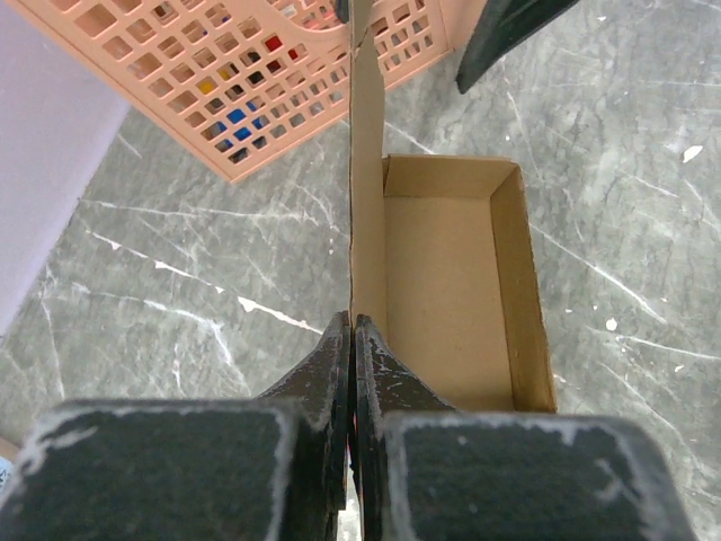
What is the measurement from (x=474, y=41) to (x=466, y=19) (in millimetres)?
201

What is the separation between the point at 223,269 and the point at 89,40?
0.210 metres

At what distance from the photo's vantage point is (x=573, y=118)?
14.09 inches

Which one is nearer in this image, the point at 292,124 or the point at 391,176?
the point at 391,176

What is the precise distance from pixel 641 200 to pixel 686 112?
79mm

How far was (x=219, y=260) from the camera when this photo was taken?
16.99 inches

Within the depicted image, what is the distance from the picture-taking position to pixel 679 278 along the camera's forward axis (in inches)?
11.81

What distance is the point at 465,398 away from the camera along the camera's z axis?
0.311m

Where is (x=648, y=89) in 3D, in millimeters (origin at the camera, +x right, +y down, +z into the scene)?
(229, -146, 345)

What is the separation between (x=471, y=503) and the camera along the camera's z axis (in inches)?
1.36

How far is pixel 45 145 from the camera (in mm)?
497

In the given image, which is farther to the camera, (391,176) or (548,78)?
(548,78)

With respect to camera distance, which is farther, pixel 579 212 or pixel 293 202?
pixel 293 202

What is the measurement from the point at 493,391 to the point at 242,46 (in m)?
0.316

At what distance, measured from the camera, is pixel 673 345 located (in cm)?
29.0

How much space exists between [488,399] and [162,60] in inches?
13.28

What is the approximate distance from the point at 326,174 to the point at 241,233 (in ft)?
0.333

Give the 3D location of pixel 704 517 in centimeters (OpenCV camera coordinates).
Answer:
(20.5, 14.5, 26.0)

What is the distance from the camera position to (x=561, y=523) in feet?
0.111

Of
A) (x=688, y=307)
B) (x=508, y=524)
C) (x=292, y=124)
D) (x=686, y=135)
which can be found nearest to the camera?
(x=508, y=524)

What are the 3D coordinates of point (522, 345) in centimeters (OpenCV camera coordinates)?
(11.2, 4.9, 30.2)

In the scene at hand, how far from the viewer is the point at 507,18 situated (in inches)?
8.45

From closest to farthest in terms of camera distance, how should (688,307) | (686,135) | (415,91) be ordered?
(688,307)
(686,135)
(415,91)
